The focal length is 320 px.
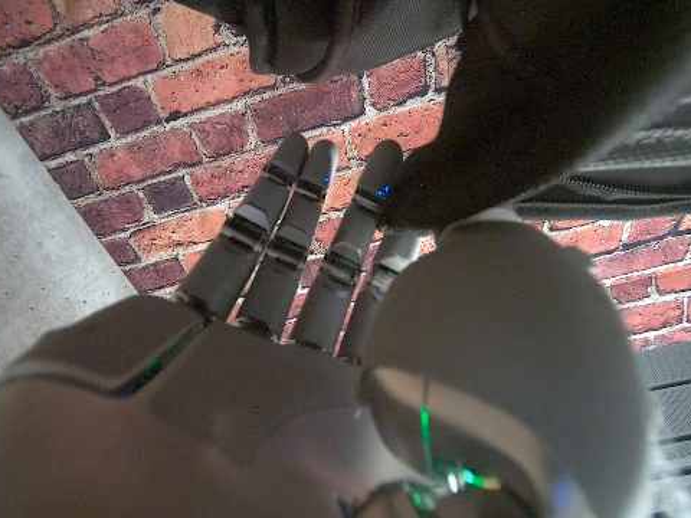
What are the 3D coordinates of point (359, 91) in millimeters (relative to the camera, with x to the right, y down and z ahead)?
(21, -244, 514)

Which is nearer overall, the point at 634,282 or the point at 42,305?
the point at 42,305

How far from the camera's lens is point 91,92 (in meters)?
0.501

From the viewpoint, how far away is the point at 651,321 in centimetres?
71.5

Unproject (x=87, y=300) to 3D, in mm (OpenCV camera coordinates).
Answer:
(-569, 84, 681)

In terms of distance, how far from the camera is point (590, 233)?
0.625m

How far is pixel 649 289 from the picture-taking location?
0.690 metres

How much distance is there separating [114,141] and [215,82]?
0.205 metres

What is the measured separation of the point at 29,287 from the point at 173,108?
0.408 m

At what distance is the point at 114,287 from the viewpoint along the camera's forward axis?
76.5 cm

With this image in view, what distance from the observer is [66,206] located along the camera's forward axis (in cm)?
68.2

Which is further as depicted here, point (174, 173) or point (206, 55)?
point (174, 173)

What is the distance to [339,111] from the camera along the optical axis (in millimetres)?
528

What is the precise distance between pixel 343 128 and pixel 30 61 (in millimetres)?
480

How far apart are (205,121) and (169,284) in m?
0.339

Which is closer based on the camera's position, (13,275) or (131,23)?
(131,23)

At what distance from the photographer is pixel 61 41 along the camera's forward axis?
1.526 ft
